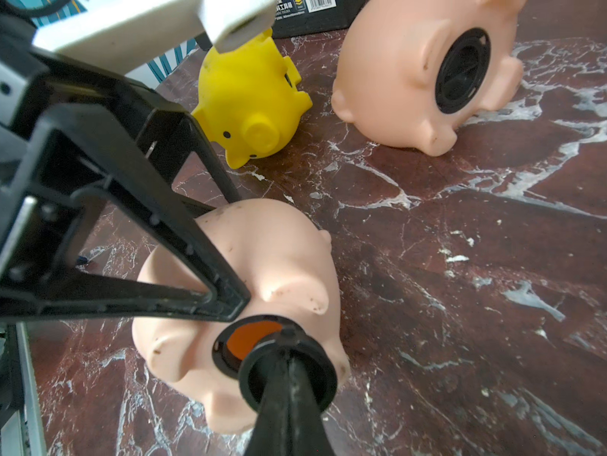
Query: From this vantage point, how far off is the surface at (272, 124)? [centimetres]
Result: 22.8 centimetres
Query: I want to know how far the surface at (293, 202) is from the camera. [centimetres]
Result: 24.4 centimetres
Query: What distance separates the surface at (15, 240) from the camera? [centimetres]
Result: 6.0 centimetres
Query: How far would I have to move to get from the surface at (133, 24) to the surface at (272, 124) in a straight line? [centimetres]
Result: 14.4 centimetres
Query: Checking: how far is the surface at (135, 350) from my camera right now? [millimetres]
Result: 229 millimetres
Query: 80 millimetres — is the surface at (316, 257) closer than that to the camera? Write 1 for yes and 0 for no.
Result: 0
